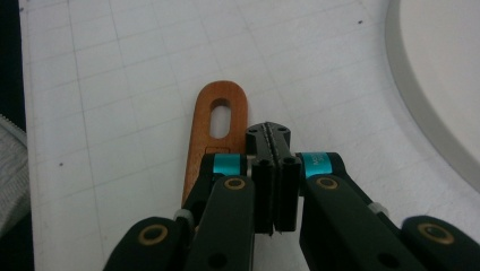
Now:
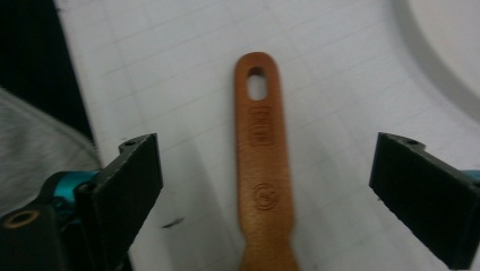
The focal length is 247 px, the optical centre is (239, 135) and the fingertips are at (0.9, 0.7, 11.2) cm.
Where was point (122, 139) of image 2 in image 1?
[60, 164]
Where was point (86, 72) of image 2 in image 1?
[34, 82]
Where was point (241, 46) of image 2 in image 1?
[213, 70]
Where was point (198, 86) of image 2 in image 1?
[156, 112]
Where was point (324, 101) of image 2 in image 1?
[296, 143]
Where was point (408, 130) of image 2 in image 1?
[390, 187]
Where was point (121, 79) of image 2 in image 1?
[72, 94]
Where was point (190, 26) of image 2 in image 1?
[160, 42]
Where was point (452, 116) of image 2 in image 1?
[443, 175]
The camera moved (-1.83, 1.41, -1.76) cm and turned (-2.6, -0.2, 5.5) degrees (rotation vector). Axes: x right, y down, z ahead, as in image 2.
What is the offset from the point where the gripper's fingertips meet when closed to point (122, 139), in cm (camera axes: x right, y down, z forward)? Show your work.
In image 1: (60, 164)
Lens distortion: small
With the camera's turn undone = (60, 164) rotated by (2.6, 0.2, -5.5) degrees = (65, 169)
Shift in x = 65 - 122 = -57 px
Pixels from centre = 65 - 239 = -174 px
Depth = (focal length * move right - pixels from centre * move ahead) / shift = (247 * (-1.83) - (-174) * (-1.76)) / (-57) = (-452.01 - 306.24) / (-57) = -758.25 / (-57) = 13.3 cm
Right of the camera = (x - centre x) * depth / focal length = (122 - 239) * 13.3 / 247 = -6.3 cm
Down from the camera = (y - centre y) * depth / focal length = (139 - 135) * 13.3 / 247 = 0.2 cm
Offset = (right, down, depth) - fingertips = (-6.3, 0.2, 13.3) - (0.9, 0.7, 11.2) = (-7.2, -0.5, 2.1) cm
Between the fingers? no
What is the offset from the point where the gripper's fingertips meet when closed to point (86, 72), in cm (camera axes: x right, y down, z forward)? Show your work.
In image 1: (34, 82)
Lens distortion: small
With the camera's turn undone = (34, 82) rotated by (2.6, 0.2, -5.5) degrees = (29, 90)
Shift in x = 29 - 86 = -57 px
Pixels from centre = 29 - 239 = -210 px
Depth = (focal length * move right - pixels from centre * move ahead) / shift = (247 * (-1.83) - (-210) * (-1.76)) / (-57) = (-452.01 - 369.6) / (-57) = -821.61 / (-57) = 14.4 cm
Right of the camera = (x - centre x) * depth / focal length = (86 - 239) * 14.4 / 247 = -8.9 cm
Down from the camera = (y - centre y) * depth / focal length = (72 - 135) * 14.4 / 247 = -3.7 cm
Offset = (right, down, depth) - fingertips = (-8.9, -3.7, 14.4) - (0.9, 0.7, 11.2) = (-9.8, -4.4, 3.2) cm
Between the fingers? no
